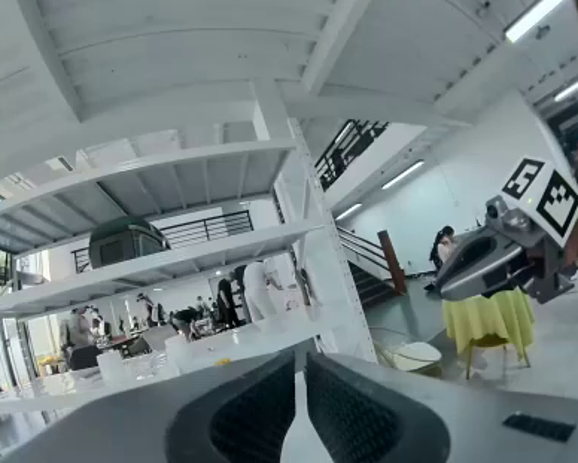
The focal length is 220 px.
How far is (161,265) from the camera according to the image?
0.746m

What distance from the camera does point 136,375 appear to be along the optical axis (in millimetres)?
644

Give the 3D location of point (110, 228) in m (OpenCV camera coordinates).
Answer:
(-0.763, -0.022, 0.824)

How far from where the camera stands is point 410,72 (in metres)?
2.008

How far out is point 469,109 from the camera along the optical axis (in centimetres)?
280.6

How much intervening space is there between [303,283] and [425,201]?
4049 mm

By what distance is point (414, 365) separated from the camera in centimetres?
106.4

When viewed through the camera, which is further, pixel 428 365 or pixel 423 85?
pixel 423 85

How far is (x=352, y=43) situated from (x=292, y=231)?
1.813 metres

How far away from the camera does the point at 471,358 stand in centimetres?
128.2

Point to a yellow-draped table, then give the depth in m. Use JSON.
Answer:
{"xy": [486, 314], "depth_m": 1.085}

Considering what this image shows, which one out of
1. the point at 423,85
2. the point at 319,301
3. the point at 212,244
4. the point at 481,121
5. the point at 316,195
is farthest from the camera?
the point at 481,121

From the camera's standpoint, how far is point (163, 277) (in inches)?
44.85

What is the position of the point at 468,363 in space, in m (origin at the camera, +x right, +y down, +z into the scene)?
(1.375, 0.998, 1.265)

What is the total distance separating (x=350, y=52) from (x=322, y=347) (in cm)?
240.5

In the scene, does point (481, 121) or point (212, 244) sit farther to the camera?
point (481, 121)

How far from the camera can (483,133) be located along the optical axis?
290.8 centimetres

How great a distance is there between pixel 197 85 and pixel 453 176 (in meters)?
4.299
